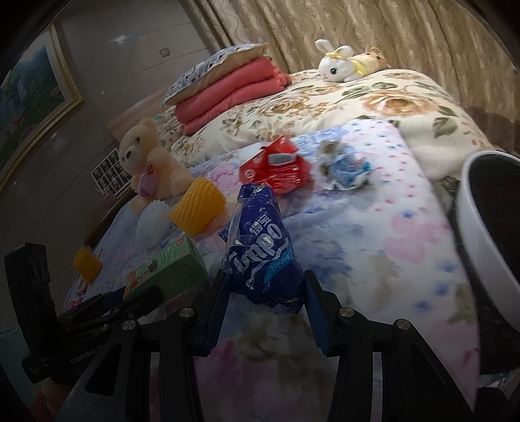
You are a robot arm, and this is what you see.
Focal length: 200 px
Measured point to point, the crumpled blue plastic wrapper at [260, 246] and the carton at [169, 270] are 9.8 centimeters apart.
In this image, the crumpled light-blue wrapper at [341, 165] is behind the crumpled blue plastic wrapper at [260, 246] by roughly 8.3 centimeters.
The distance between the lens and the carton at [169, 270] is 16.0 centimeters.
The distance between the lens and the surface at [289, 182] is 22.8 centimeters.
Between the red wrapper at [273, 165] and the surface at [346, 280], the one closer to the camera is the surface at [346, 280].
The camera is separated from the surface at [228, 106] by 78.6 centimeters.
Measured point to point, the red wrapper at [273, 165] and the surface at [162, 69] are 168.9 centimeters apart.
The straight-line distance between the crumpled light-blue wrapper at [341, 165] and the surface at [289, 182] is 6.3 centimeters.
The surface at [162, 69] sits 110.3 centimeters from the camera.
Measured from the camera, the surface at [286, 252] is 11.2 centimeters away.
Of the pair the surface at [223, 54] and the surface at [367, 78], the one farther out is the surface at [223, 54].
